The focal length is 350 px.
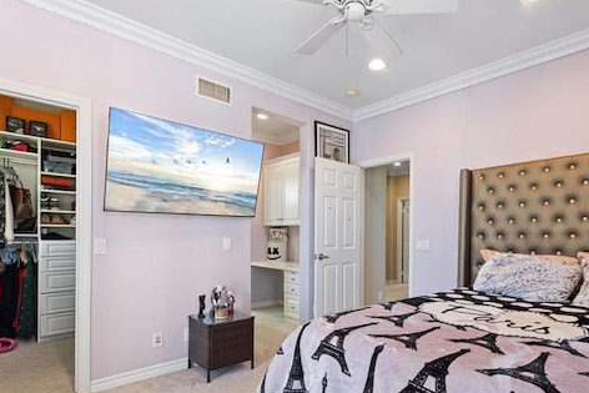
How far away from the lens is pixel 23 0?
2.60 metres

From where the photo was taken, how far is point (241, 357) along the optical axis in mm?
2907

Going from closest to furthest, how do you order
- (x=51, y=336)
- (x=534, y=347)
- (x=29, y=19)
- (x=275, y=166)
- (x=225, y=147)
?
1. (x=534, y=347)
2. (x=29, y=19)
3. (x=225, y=147)
4. (x=51, y=336)
5. (x=275, y=166)

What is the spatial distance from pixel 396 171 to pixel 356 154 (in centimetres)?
278

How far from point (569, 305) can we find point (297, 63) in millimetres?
2878

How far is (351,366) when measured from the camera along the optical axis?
4.29 ft

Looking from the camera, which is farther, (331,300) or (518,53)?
(331,300)

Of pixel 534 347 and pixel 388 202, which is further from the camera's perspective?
pixel 388 202

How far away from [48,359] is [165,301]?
1.30 m

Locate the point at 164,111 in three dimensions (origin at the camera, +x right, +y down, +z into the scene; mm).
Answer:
(-1066, -695, 3131)

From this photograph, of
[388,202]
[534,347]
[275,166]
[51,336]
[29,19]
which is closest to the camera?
[534,347]

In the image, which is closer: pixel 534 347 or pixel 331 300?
pixel 534 347

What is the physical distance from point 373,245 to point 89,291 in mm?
3572

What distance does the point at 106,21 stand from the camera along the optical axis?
9.38 feet

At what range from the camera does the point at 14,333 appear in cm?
388

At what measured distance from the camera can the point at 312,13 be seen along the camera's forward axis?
2624 millimetres

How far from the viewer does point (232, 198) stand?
11.1 ft

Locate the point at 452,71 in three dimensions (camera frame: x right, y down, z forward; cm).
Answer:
(154, -120, 334)

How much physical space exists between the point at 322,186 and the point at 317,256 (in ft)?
2.64

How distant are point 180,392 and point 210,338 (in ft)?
1.36

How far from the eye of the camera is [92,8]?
2.76 metres

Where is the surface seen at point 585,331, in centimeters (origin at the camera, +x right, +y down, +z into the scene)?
(128, 59, 137)

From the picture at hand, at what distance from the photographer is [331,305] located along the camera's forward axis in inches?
158
